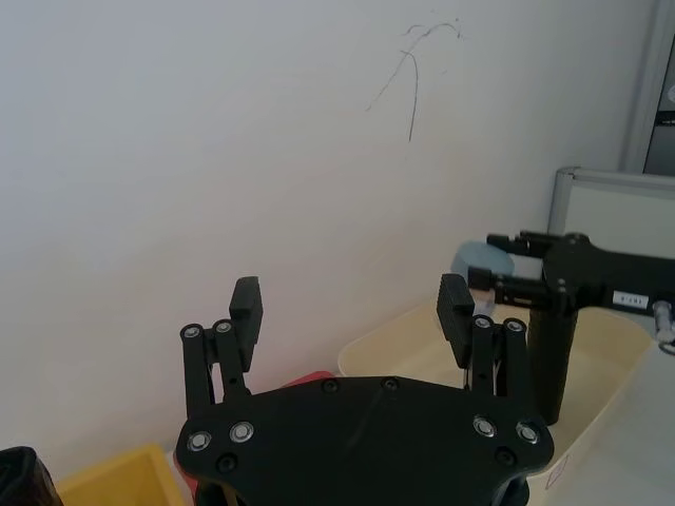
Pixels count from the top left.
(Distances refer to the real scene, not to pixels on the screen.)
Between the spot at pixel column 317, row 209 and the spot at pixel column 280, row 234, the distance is 2.4 in.
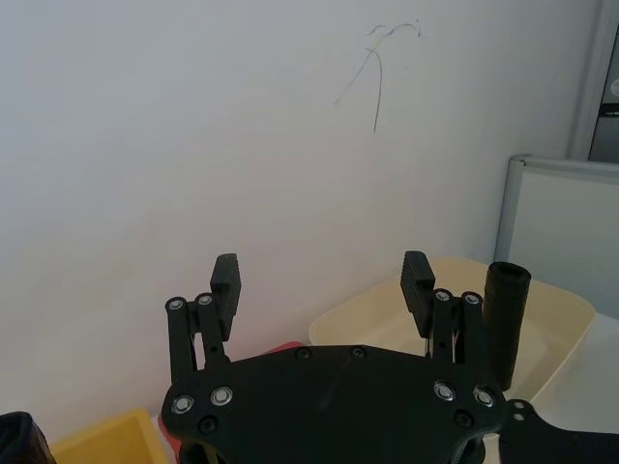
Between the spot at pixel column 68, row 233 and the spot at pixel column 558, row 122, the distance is 41.0 in.
